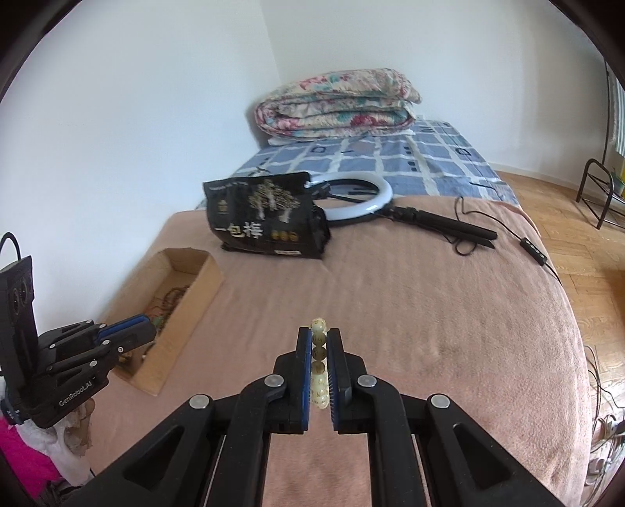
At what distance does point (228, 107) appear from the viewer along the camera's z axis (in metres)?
0.817

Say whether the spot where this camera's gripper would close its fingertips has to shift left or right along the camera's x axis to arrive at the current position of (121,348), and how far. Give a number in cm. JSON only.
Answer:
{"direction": "left", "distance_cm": 15.5}

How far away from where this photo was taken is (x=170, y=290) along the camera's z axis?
420 mm

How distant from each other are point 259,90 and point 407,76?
860mm

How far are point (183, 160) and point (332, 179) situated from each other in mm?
511

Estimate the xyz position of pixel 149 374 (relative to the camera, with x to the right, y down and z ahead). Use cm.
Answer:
(-23.3, 14.6, 25.7)

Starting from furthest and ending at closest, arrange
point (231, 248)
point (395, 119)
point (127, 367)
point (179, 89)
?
point (395, 119), point (179, 89), point (231, 248), point (127, 367)

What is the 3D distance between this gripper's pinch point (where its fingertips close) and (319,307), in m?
0.215

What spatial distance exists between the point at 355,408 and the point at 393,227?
418mm

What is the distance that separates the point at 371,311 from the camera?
321 millimetres

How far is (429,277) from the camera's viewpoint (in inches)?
13.42

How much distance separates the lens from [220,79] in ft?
2.349

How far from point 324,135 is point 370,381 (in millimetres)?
1117

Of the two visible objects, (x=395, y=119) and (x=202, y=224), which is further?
(x=395, y=119)

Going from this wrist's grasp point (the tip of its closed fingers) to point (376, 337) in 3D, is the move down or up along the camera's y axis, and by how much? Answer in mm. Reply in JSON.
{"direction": "down", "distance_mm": 48}

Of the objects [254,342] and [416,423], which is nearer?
[416,423]

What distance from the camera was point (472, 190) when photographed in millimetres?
505

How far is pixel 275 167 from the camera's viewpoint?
0.830 meters

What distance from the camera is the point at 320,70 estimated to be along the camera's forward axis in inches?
42.39

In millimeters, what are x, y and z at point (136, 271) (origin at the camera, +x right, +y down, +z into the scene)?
(-477, 2, 517)

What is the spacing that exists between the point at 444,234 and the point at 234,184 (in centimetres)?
39.4

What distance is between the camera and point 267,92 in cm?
106.5

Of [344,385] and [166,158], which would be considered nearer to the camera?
[344,385]

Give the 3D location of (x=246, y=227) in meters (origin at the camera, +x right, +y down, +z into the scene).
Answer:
(-0.125, -0.080, 0.428)

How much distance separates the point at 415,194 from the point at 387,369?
43.9 centimetres

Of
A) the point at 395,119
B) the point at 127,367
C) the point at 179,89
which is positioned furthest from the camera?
the point at 395,119

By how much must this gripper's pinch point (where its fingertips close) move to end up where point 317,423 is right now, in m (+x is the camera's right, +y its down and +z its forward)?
(0.003, 0.133, 0.100)
